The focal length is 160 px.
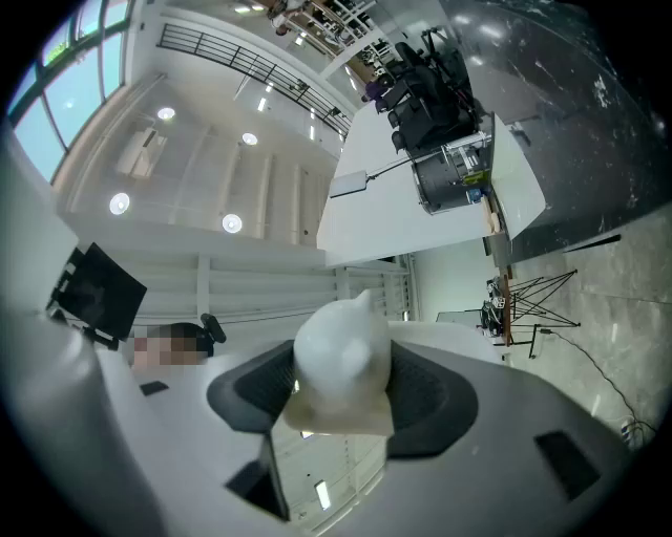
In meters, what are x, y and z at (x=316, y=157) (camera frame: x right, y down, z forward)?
(-0.987, -5.301, 6.929)

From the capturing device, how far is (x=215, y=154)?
420.7 centimetres

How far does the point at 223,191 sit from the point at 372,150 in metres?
4.886

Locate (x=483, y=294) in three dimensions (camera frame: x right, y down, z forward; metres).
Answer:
(4.260, 0.849, 3.589)

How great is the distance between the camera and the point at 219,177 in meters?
4.366

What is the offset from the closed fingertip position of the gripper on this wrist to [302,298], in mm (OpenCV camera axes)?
(-476, 427, 2111)

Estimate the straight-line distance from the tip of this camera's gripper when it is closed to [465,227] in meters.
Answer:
1.548

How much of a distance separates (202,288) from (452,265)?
227.32 inches

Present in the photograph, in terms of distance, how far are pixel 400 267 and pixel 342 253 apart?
2.941 m

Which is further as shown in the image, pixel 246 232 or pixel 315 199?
pixel 315 199

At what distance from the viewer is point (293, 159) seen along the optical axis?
21.892 ft

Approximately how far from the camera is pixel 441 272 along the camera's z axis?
4541 mm

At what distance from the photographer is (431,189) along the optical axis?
145.4 cm

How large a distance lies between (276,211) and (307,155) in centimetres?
332.5

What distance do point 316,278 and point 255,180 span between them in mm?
5436

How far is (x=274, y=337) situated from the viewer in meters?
1.811

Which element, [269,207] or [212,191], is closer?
[212,191]

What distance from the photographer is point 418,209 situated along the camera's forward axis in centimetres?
198.0

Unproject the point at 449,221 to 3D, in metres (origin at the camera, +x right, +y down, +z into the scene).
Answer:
(1.005, -0.384, 1.208)

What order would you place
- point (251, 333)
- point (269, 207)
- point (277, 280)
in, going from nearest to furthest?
1. point (251, 333)
2. point (277, 280)
3. point (269, 207)

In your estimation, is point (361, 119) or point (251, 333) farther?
point (361, 119)

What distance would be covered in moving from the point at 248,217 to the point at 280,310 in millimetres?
4653

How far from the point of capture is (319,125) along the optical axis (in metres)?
6.593

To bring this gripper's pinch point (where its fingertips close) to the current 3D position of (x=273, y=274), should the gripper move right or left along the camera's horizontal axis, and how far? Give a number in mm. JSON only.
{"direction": "left", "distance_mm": 801}

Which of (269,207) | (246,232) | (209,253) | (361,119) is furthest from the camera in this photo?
(269,207)

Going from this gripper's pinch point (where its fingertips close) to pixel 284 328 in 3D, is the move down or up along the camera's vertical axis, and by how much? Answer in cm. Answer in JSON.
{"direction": "down", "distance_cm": 77.9}

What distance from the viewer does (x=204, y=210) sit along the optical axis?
3.973 m
